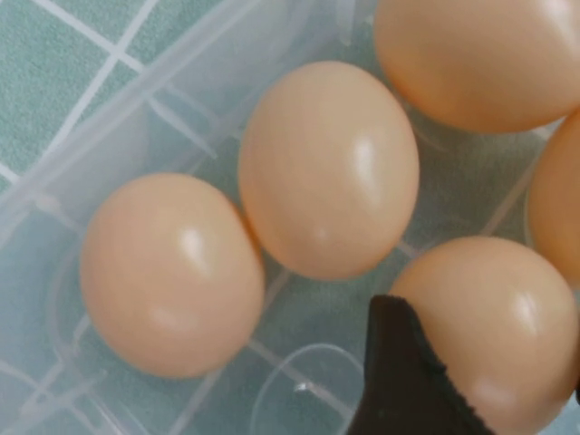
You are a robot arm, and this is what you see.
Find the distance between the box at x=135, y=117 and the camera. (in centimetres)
Somewhere near 17.3 centimetres.
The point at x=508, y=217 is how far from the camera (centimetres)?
Roughly 16.2 centimetres from the viewpoint.
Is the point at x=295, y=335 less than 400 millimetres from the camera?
Yes
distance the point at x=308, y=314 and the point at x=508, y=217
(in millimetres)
About 65 millimetres apart.
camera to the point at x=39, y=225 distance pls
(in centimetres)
Maybe 17.5 centimetres.
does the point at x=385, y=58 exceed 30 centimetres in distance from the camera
No
